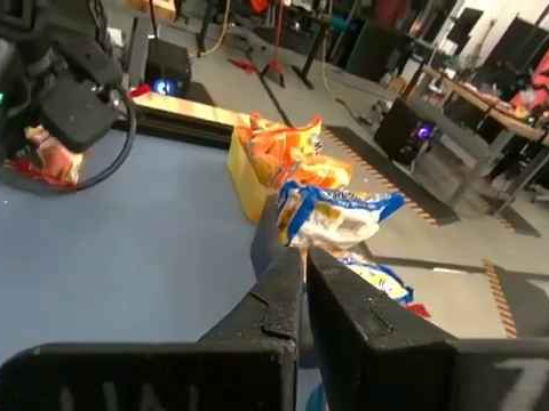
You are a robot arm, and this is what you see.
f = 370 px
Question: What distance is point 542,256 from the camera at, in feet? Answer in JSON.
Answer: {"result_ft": 9.9}

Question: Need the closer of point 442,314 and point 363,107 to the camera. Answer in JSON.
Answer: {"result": "point 442,314"}

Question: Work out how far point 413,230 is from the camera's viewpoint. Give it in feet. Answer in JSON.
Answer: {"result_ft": 8.3}

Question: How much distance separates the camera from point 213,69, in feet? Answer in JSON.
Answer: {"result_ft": 11.9}

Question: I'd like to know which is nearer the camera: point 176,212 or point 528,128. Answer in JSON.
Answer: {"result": "point 176,212"}

